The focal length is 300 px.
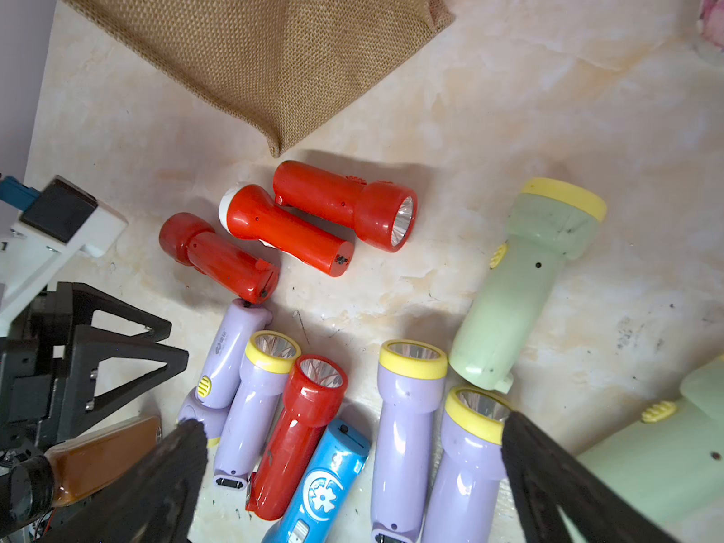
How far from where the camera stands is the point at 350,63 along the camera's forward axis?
24.2 centimetres

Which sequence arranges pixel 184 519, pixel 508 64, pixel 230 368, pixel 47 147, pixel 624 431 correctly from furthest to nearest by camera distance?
pixel 47 147, pixel 230 368, pixel 508 64, pixel 624 431, pixel 184 519

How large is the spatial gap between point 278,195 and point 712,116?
294 mm

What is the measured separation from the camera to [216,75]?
0.207 m

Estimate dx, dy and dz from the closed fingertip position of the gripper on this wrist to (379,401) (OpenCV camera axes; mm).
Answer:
(16, 49, 151)

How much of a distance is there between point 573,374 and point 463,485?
9.7cm

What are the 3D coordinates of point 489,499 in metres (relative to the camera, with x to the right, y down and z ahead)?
(0.079, 0.132, 0.195)

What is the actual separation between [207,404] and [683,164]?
0.382 meters

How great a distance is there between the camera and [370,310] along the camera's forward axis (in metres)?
0.256

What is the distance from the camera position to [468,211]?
23.1cm

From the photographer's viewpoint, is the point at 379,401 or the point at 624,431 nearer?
the point at 624,431

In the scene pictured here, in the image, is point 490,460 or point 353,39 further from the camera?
point 353,39

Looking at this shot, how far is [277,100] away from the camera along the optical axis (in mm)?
257

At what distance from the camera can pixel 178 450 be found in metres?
0.080

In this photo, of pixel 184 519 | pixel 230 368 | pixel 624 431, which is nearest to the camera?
pixel 184 519

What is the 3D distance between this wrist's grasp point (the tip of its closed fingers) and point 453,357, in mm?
123

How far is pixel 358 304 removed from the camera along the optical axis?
0.260m

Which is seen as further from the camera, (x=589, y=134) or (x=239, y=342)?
(x=239, y=342)

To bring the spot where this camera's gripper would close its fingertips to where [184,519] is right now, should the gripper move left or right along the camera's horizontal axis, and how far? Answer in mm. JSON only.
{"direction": "left", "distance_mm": 46}

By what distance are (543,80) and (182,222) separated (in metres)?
0.325

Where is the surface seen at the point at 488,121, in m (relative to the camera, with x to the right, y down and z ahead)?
(0.095, -0.106, 0.228)

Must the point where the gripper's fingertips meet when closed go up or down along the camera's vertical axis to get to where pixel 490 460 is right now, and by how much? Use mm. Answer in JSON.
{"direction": "down", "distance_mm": 58}

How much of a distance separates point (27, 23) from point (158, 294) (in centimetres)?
57.3

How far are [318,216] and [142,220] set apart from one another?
26.9cm

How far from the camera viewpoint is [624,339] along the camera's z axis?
19.4 cm

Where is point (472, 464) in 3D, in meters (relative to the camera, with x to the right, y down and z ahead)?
(0.065, 0.107, 0.186)

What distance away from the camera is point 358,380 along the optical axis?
25.6 centimetres
